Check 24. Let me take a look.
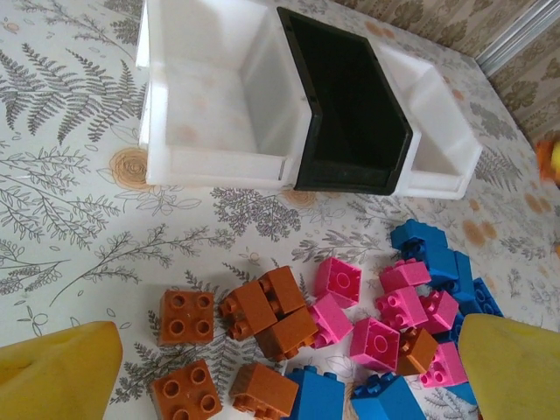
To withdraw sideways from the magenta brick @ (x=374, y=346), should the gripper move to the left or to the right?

left

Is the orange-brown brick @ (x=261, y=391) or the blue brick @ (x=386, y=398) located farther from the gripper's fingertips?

blue brick

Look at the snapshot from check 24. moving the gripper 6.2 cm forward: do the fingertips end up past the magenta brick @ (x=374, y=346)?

no

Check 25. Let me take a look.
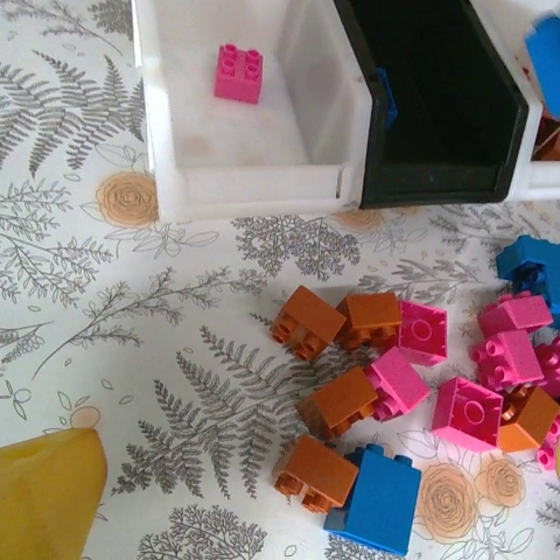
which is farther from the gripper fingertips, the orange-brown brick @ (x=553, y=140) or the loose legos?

orange-brown brick

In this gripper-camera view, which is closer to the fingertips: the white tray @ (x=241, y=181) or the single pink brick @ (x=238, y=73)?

white tray

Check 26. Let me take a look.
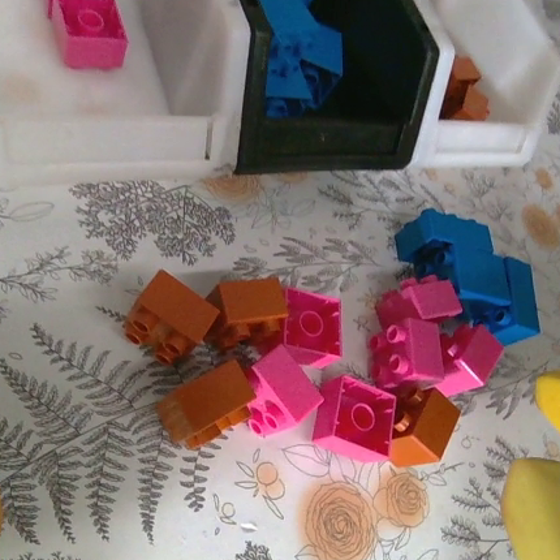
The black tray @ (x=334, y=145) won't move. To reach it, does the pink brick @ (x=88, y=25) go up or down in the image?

down

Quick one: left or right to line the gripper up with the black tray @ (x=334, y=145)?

right

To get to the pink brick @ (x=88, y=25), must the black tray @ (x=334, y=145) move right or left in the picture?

left

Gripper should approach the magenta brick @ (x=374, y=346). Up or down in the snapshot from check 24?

down

